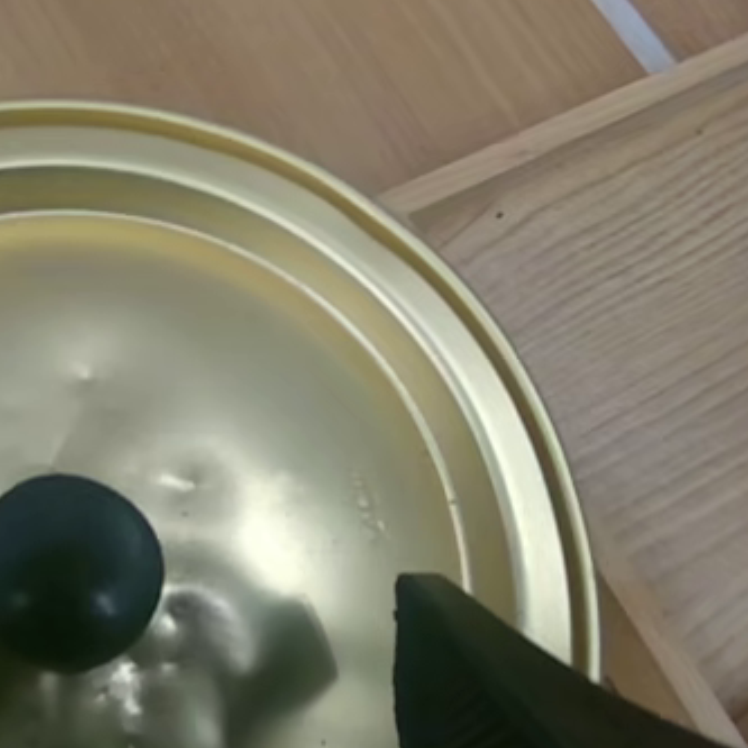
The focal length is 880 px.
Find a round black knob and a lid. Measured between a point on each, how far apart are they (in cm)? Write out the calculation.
Round black knob: at (66, 571), depth ≈ 10.7 cm
Lid: at (252, 418), depth ≈ 14.7 cm
Difference across the image ≈ 2.9 cm
Depth difference = 14.7 - 10.7 = 4.0 cm
Distance = sqrt(difference across the image^2 + depth difference^2) = sqrt(2.9^2 + 4.0^2) = 4.9 cm
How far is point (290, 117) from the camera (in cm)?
25.3
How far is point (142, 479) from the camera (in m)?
0.14
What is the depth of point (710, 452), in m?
0.23
